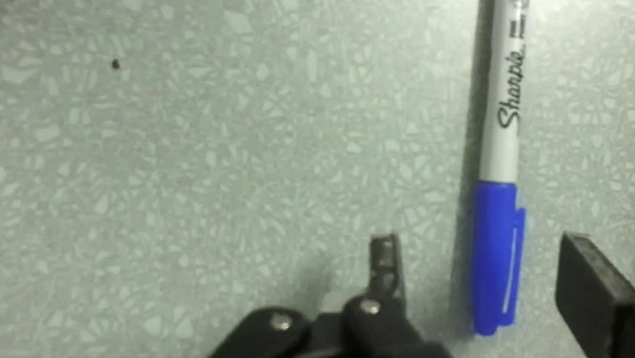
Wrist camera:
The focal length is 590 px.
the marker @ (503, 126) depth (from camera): 18.5 cm
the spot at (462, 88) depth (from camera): 18.7 cm
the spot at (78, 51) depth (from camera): 17.4 cm
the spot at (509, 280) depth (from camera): 18.6 cm
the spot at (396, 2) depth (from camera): 18.3 cm
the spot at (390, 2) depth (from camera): 18.3 cm
